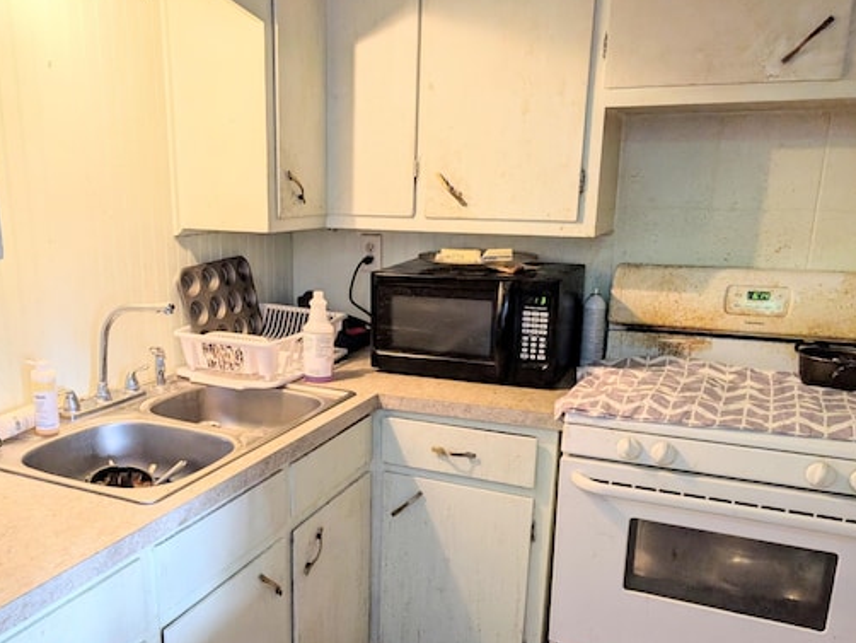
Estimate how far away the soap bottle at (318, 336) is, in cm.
210.4
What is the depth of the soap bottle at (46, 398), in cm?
169.5
